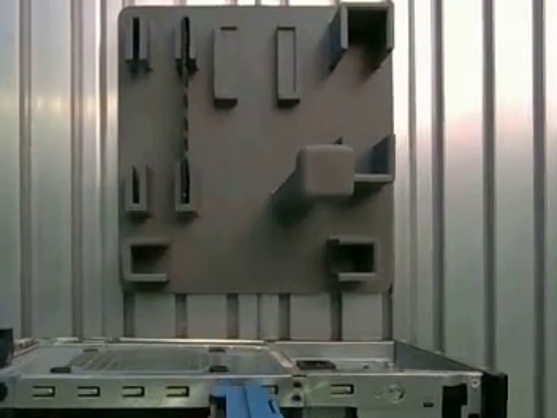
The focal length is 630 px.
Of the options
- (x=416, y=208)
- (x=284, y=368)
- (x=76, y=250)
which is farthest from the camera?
(x=416, y=208)

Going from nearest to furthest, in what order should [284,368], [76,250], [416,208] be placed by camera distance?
[284,368] → [76,250] → [416,208]

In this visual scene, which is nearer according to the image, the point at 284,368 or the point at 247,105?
the point at 284,368

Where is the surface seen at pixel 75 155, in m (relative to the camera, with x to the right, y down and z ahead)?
(-0.155, -0.040, 0.473)

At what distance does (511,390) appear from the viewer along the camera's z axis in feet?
1.606

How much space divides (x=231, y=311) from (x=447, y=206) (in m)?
0.184

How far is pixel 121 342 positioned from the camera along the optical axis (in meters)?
0.439

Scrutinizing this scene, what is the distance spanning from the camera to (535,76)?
51.9cm

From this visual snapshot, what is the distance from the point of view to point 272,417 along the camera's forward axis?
0.679 ft

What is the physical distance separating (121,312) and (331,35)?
260 mm

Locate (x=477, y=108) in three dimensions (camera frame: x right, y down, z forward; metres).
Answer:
(0.152, -0.076, 0.511)

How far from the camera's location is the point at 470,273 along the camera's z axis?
0.496m

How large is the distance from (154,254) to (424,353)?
19.9 cm

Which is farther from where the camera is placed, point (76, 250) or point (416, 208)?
point (416, 208)

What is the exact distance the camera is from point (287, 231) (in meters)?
0.478

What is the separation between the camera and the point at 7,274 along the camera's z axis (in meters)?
0.457

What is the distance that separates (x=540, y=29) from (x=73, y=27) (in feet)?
1.185

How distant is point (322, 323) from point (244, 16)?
23.9 cm

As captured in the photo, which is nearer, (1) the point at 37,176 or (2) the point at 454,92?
(1) the point at 37,176

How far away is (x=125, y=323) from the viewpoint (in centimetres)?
46.3

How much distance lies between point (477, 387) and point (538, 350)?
8.02 inches

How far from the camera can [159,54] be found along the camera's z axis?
1.572 feet

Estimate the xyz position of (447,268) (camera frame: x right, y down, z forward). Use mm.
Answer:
(129, 47, 494)
